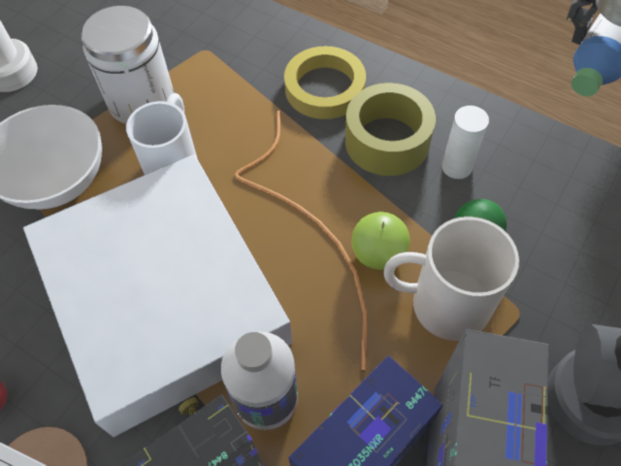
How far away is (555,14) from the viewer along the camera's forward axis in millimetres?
2168

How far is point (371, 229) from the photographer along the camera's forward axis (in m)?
0.66

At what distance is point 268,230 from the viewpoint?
2.398 feet

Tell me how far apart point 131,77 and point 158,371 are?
1.148ft

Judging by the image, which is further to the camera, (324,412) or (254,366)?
(324,412)

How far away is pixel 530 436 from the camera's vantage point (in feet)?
1.49

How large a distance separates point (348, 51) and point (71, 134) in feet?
1.22

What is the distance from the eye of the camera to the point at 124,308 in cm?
62.0

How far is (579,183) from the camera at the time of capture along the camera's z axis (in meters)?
0.76

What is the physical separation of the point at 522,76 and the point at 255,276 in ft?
5.46

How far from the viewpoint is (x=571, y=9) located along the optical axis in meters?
0.70

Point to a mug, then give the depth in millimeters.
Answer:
(467, 268), 683 millimeters

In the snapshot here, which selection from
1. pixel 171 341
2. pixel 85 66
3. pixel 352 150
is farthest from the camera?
pixel 85 66

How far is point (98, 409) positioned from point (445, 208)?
0.43 meters

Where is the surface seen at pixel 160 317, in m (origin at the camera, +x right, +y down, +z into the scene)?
(-0.146, 0.082, 0.615)

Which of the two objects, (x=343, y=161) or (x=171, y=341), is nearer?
(x=171, y=341)

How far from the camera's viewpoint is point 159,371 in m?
0.59

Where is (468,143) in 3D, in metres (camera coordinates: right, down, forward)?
(0.176, -0.100, 0.707)
